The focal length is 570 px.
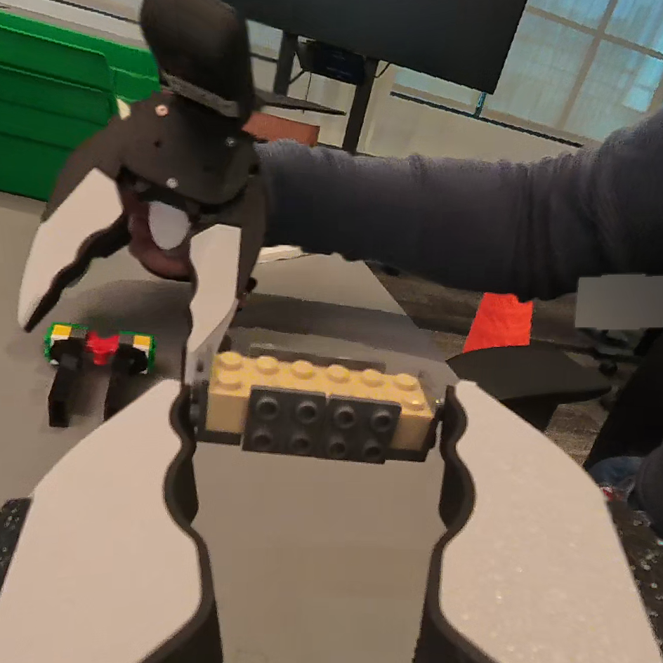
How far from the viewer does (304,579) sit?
20.4cm

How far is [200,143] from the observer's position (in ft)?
1.090

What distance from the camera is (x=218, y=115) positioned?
13.29 inches

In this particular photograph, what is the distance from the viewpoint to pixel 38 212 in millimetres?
505

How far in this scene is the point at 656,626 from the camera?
0.067 m
